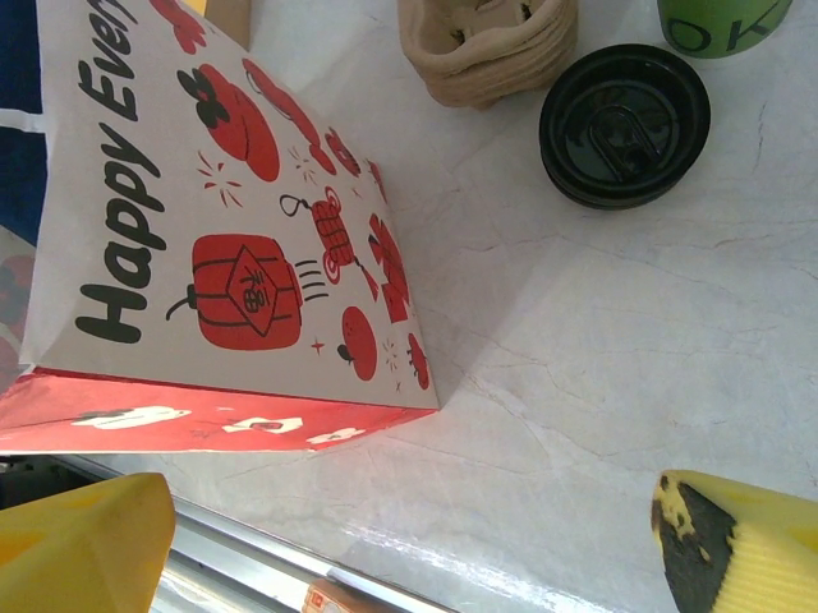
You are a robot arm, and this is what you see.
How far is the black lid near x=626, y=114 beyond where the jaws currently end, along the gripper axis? 25.3 centimeters along the approach axis.
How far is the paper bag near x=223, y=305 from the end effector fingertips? The fingertips are 10.6 centimeters from the paper bag near x=223, y=305.
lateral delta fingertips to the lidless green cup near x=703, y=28 16.2 centimeters right, more or less.
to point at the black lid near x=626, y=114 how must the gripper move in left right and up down I'd say 13.2 centimeters right and 4.5 centimeters up.
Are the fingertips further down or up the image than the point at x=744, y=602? In the image, the fingertips appear further up.
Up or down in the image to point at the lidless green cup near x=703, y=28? Up, in the image.
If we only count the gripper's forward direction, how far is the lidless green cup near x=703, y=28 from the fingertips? Still 24.5 centimeters.
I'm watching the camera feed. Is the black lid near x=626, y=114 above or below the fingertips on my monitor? In the image, the black lid near x=626, y=114 is above the fingertips.
